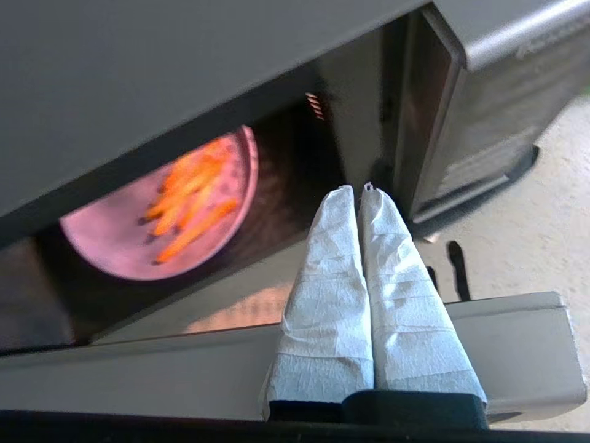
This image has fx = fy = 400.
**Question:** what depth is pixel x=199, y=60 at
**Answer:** Depth: 6.2in.

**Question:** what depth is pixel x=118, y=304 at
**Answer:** Depth: 16.5in.

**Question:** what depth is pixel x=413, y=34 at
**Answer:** Depth: 6.0in.

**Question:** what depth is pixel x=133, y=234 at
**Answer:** Depth: 16.1in.

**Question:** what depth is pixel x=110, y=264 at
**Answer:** Depth: 15.6in.

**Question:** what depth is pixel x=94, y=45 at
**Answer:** Depth: 6.7in.

